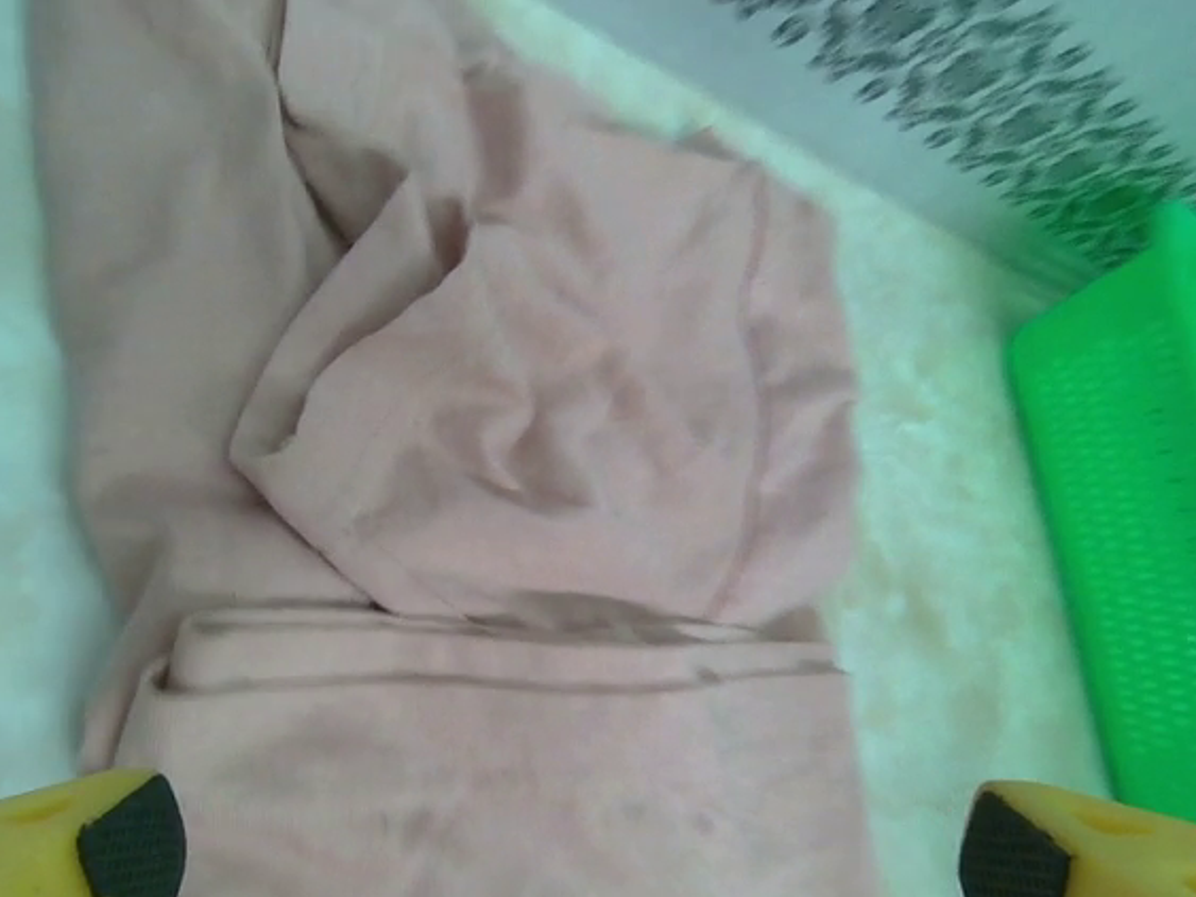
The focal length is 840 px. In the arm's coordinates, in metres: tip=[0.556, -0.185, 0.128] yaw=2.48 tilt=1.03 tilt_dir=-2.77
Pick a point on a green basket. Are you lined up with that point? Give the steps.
Green basket: pixel (1133, 377)
Spot straight below the gripper: (239, 822)
Offset right in the image ≈ 0.386 m
Offset up in the image ≈ 0.214 m
Image right, in the arm's axes = (cos(yaw), sin(yaw)) = (cos(2.48), sin(2.48)) = (-0.789, 0.614)
Image up, in the arm's axes = (-sin(yaw), cos(yaw)) = (-0.614, -0.789)
Move = offset right × image right + offset up × image up = 0.386 × (-0.789, 0.614) + 0.214 × (-0.614, -0.789) = (-0.436, 0.068) m
New position = tip + move = (0.556, -0.185) + (-0.436, 0.068) = (0.120, -0.117) m
Length of the move = √((-0.436)² + 0.068²) = 0.441 m
Lined up (within 0.02 m)? 0.441 ≥ 0.02, so no
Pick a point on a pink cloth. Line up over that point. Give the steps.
Pink cloth: pixel (447, 351)
Spot straight below the gripper: (239, 822)
Offset right in the image ≈ 0.027 m
Offset up in the image ≈ 0.109 m
Image right, in the arm's axes = (cos(yaw), sin(yaw)) = (cos(2.48), sin(2.48)) = (-0.789, 0.614)
Image up, in the arm's axes = (-sin(yaw), cos(yaw)) = (-0.614, -0.789)
Move = offset right × image right + offset up × image up = 0.027 × (-0.789, 0.614) + 0.109 × (-0.614, -0.789) = (-0.088, -0.069) m
New position = tip + move = (0.556, -0.185) + (-0.088, -0.069) = (0.468, -0.254) m
Length of the move = √((-0.088)² + (-0.069)²) = 0.112 m
Lined up already (within 0.02 m)? 0.112 ≥ 0.02, so no
